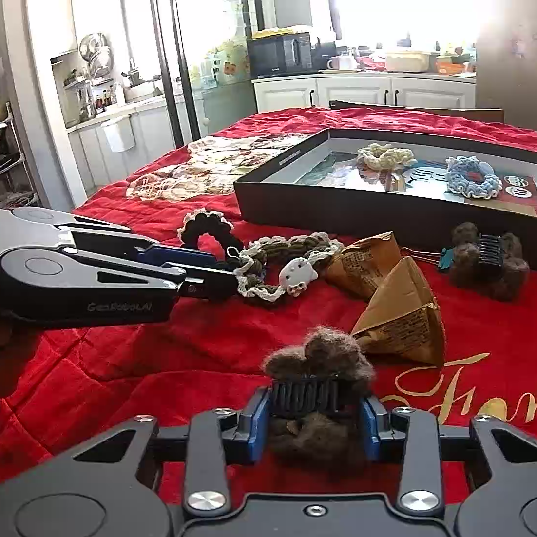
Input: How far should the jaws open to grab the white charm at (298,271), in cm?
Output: I'd say 2 centimeters.
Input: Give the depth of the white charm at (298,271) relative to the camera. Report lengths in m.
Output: It's roughly 0.22 meters from the lens.
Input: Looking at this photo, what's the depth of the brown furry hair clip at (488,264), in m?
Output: Approximately 0.21 meters.
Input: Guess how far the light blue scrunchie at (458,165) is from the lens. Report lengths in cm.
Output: That's 34 centimeters.
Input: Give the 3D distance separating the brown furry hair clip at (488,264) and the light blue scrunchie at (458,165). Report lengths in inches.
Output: I'd say 7 inches.
